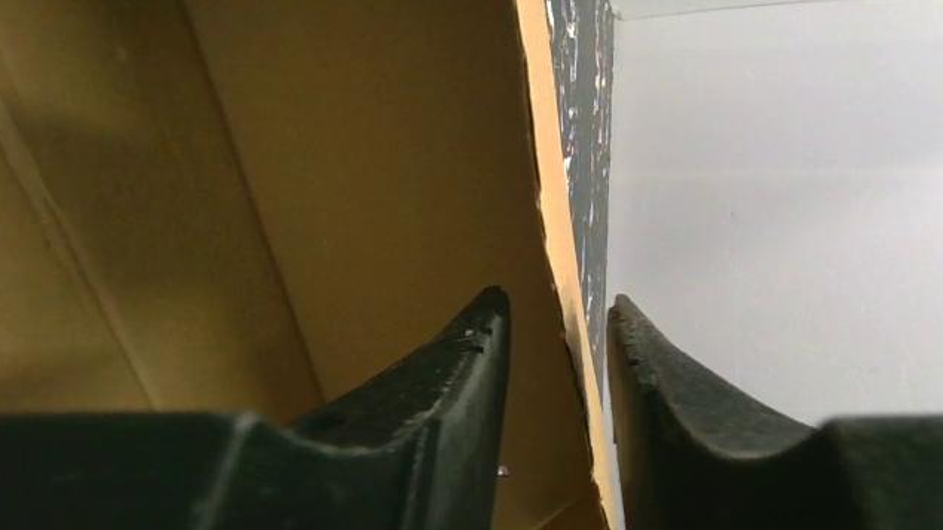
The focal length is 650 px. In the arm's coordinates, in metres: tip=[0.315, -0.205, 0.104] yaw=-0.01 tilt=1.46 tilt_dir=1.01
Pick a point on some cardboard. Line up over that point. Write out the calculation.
Cardboard: at (254, 161)
Spot straight below the gripper: (233, 306)
Gap right in the image ≈ -0.003 m
Gap up in the image ≈ 0.038 m
Image right, in the arm's axes = (cos(yaw), sin(yaw)) = (cos(-0.01), sin(-0.01)) = (1.000, -0.010)
Image up, in the arm's axes = (-sin(yaw), cos(yaw)) = (0.010, 1.000)
Move = gap right × image right + gap up × image up = -0.003 × (1.000, -0.010) + 0.038 × (0.010, 1.000) = (-0.003, 0.038) m
New position = tip + move = (0.315, -0.205) + (-0.003, 0.038) = (0.312, -0.167) m
Distance to move = √((-0.003)² + 0.038²) = 0.038 m
Lined up to begin with (within 0.02 m)? 0.038 ≥ 0.02, so no
